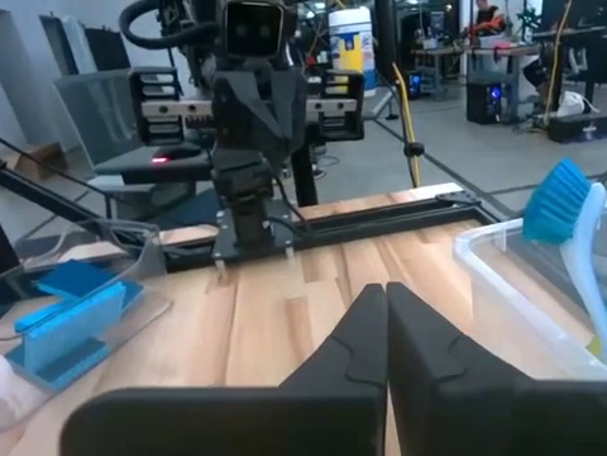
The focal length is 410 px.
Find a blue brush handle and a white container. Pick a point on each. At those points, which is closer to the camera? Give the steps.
Blue brush handle: pixel (578, 247), depth ~ 28.7 cm
White container: pixel (350, 20), depth ~ 99.8 cm
Comparison: 28.7 < 99.8
Answer: blue brush handle
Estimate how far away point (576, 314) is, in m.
0.434
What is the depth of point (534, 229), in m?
0.300
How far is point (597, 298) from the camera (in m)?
0.280
